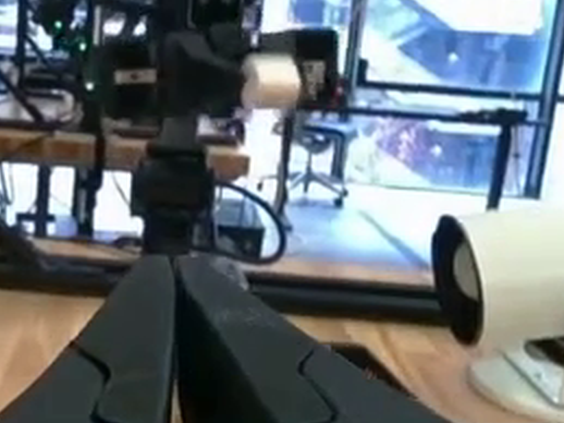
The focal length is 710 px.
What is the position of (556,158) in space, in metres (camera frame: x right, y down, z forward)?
(1.588, -0.329, 4.685)

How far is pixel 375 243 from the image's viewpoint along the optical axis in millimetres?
3718

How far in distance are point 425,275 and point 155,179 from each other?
0.363 m

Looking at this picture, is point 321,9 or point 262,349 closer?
point 262,349

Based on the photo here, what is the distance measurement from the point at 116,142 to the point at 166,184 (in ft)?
3.136

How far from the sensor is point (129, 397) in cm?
6.4

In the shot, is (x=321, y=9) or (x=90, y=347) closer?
(x=90, y=347)

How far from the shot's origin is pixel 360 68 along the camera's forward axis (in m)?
4.444

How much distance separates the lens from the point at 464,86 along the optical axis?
4.540 meters

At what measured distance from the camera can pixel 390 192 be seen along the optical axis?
14.988ft

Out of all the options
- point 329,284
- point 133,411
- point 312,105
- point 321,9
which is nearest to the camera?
point 133,411

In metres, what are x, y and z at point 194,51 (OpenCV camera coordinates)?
(-0.062, -0.114, 0.504)

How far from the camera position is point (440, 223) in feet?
2.095

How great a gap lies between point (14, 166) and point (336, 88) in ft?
4.763

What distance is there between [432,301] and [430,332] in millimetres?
46

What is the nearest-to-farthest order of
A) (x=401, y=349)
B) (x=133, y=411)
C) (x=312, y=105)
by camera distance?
(x=133, y=411)
(x=312, y=105)
(x=401, y=349)

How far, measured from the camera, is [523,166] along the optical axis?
15.439ft

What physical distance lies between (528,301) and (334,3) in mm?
3991

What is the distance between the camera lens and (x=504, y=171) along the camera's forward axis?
459.0cm

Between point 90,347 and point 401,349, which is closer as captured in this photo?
point 90,347

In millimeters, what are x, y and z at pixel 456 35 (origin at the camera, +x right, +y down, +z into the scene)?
(999, -1044, 4482)

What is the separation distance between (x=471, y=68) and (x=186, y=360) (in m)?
4.653

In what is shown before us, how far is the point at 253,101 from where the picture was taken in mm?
514
